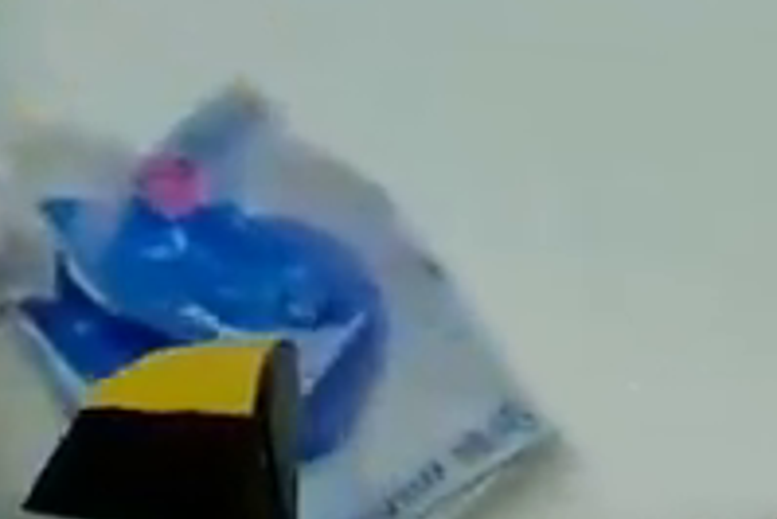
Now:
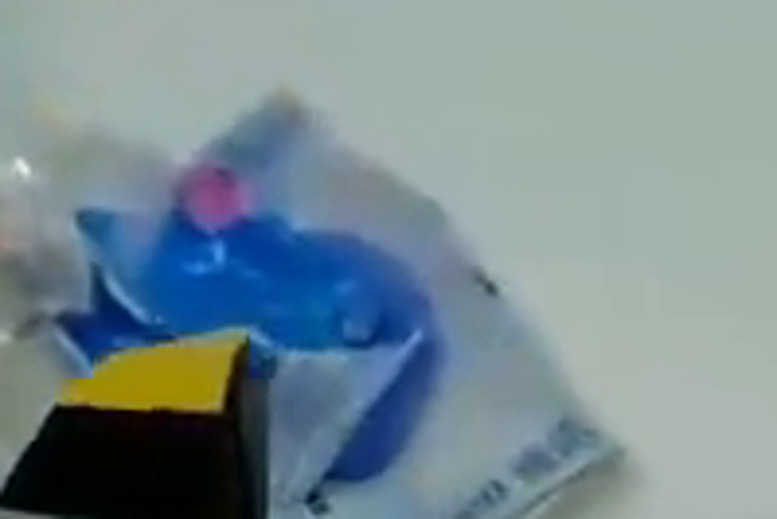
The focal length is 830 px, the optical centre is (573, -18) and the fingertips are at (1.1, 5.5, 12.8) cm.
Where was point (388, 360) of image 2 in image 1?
[331, 342]
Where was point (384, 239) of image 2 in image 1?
[333, 225]
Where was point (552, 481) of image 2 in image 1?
[488, 463]
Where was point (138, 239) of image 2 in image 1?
[100, 227]
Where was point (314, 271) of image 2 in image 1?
[266, 256]
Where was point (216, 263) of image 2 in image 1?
[176, 248]
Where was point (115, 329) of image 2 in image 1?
[77, 315]
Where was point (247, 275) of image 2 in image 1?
[204, 259]
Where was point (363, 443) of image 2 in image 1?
[308, 423]
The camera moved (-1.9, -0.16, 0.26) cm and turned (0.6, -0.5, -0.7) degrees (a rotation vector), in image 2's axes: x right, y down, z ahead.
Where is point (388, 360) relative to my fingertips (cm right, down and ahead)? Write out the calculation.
Match in image 1: (331, 342)
Lens distortion: too large to triangulate
Depth ≈ 24.1 cm
Right of the camera ≈ -5.9 cm
Down from the camera ≈ 12.1 cm
Offset = (right, down, depth) - fingertips = (-5.9, 12.1, 24.1) - (1.1, 5.5, 12.8) = (-7.0, 6.6, 11.3) cm
Would closing now pinch that exact spot? no
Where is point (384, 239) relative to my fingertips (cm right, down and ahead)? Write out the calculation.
Match in image 1: (333, 225)
Lens distortion: too large to triangulate
Depth ≈ 30.0 cm
Right of the camera ≈ -7.2 cm
Down from the camera ≈ 9.8 cm
Offset = (right, down, depth) - fingertips = (-7.2, 9.8, 30.0) - (1.1, 5.5, 12.8) = (-8.3, 4.3, 17.2) cm
Would closing now pinch that exact spot? no
